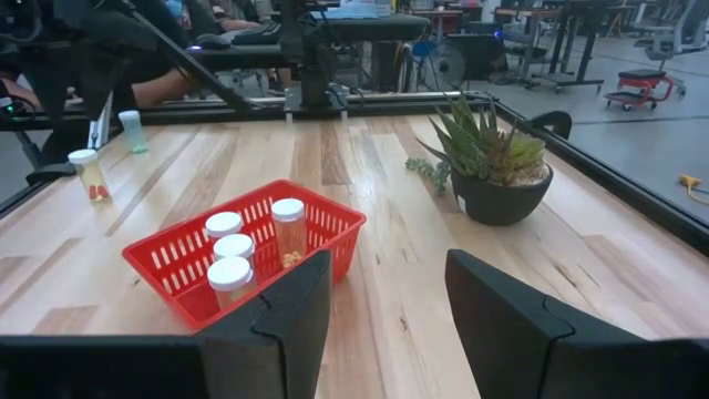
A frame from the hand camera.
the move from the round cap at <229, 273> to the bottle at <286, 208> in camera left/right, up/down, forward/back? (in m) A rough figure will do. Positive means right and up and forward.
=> +0.02, +0.04, +0.07
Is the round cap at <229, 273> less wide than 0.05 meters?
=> Yes.
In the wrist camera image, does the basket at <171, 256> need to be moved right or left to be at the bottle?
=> right
